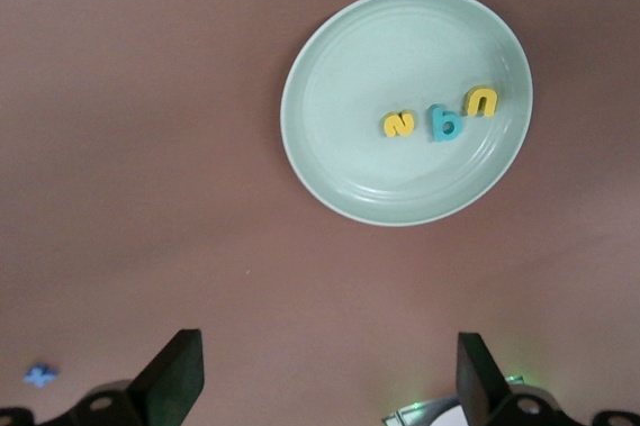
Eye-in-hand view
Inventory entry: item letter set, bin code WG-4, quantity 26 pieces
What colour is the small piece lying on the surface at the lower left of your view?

It is blue.

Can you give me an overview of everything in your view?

A pale green plate holding three small letter-shaped pieces, two yellow and one blue, sits on a brownish-pink surface. A small blue piece lies on the surface at the lower left, and dark gripper jaws reach in from the bottom. Part of a shiny object with a white area and a green glow shows near the right jaw.

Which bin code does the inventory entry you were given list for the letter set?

WG-4

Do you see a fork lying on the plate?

No, there is no fork on the plate.

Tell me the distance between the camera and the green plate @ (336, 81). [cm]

Approx. 33.9 cm

